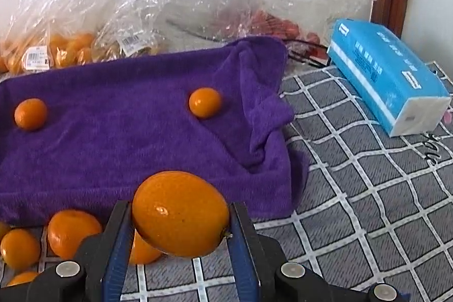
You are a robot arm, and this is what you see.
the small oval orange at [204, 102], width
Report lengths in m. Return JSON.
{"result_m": 0.03}
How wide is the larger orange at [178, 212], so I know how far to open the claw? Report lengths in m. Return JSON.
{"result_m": 0.03}
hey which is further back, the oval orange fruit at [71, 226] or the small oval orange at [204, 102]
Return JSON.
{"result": "small oval orange"}
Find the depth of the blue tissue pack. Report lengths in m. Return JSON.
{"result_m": 0.24}
